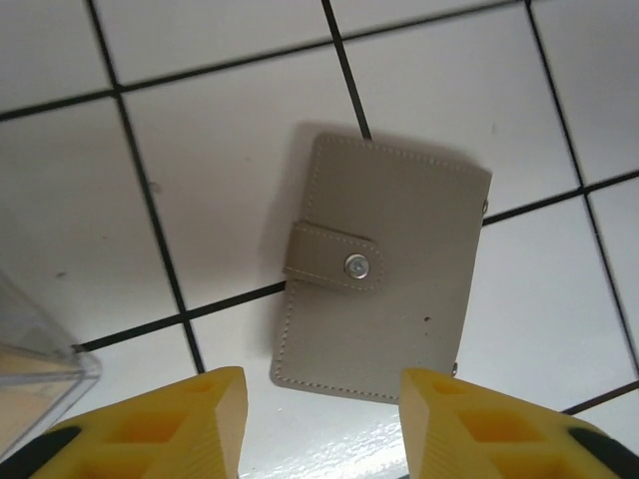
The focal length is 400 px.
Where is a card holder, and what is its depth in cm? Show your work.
Pixel: (383, 269)
Edge pixels: (354, 397), (400, 148)
Size in the image = √((400 − 354)² + (397 − 148)²) = 253 px
True size ≈ 10.4 cm
Distance from the camera = focal length × true size / size in the image = 400 × 10.4 / 253 = 16.4 cm
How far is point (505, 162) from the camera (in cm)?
18.9
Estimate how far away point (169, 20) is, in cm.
17.0
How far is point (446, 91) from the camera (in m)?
0.19
